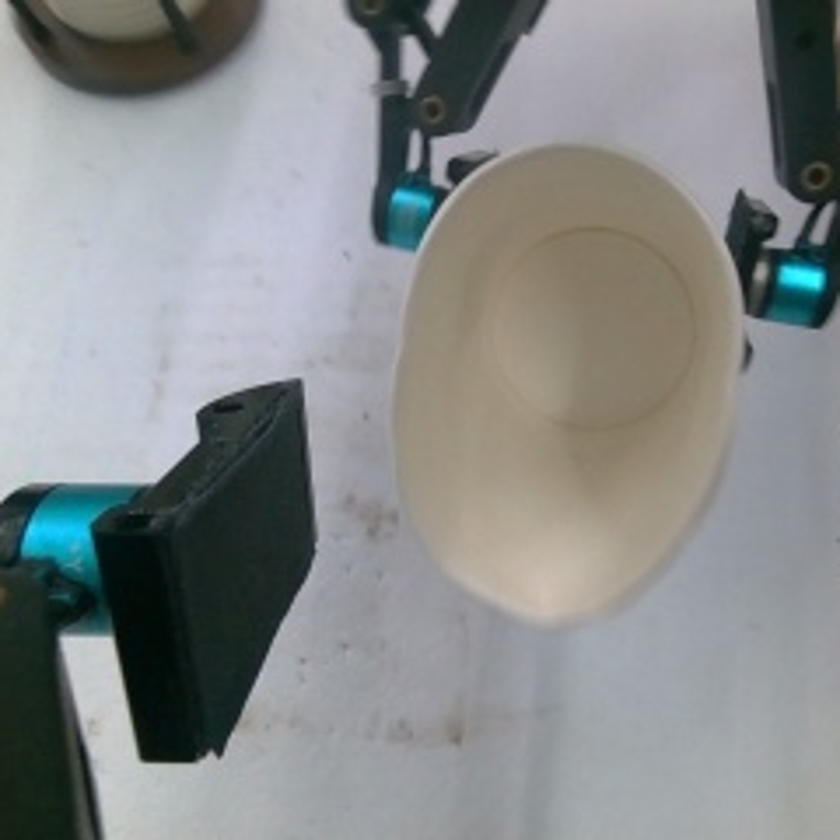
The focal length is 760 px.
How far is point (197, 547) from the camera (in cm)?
7.1
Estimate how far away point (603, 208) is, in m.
0.15
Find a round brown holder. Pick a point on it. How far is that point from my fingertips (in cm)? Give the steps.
Where the fingertips would meet: at (576, 469), depth ≈ 11.4 cm
Round brown holder: at (120, 68), depth ≈ 31.9 cm
Forward = object depth − fingertip depth = 31.9 − 11.4 = 20.5 cm
Right of the fingertips ≈ -17.5 cm
Down from the fingertips ≈ -15.6 cm
Total distance = √(forward² + right² + down²) = √(20.5² + (-17.5)² + (-15.6)²) = 31.1 cm
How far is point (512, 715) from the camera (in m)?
0.24
